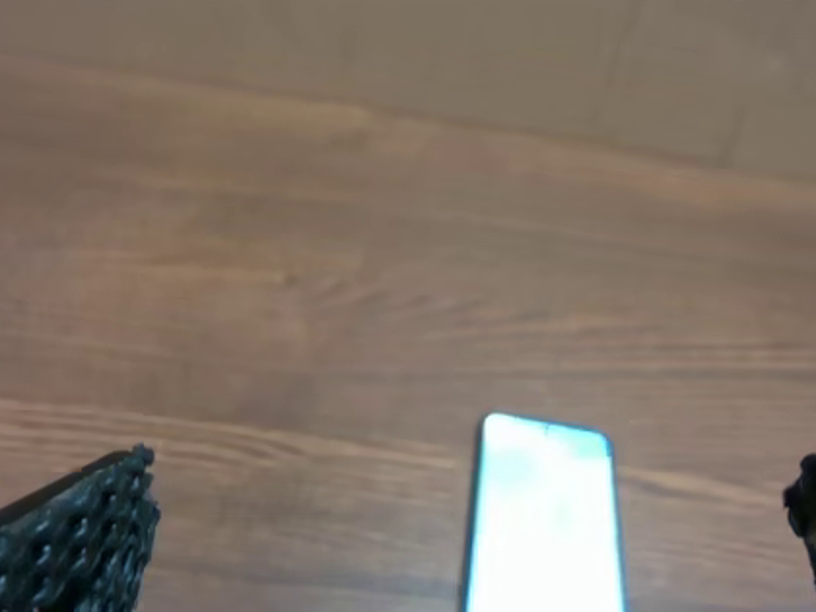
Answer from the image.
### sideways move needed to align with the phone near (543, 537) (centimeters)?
Centering the tool tip on the phone near (543, 537) calls for a sideways translation of 4.5 centimeters to the right.

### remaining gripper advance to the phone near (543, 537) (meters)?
Along the tool axis, the phone near (543, 537) sits beyond the tool tip by 0.156 meters.

